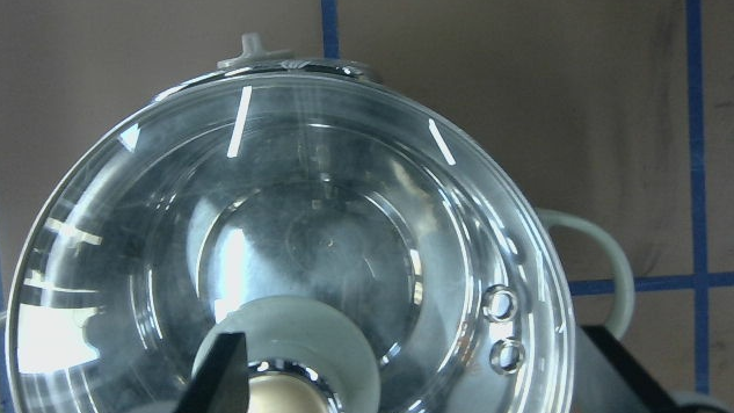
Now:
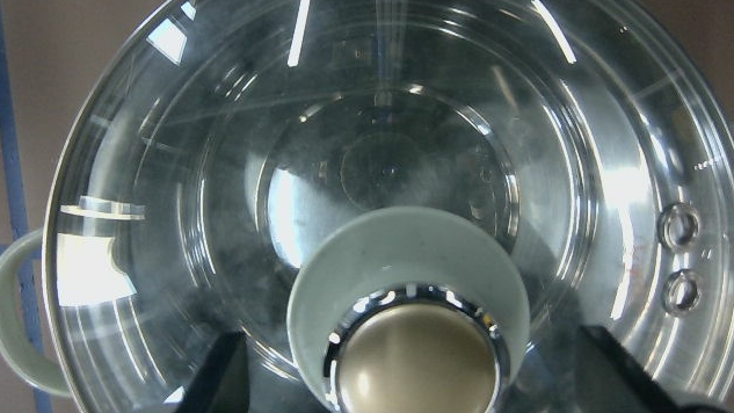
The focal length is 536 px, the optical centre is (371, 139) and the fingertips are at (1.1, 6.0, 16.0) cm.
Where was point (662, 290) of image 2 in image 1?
[489, 354]
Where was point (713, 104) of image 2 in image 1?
[530, 210]
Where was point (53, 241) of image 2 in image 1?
[16, 312]
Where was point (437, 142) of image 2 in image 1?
[351, 222]
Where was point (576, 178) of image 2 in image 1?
[469, 255]
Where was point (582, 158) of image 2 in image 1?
[473, 239]
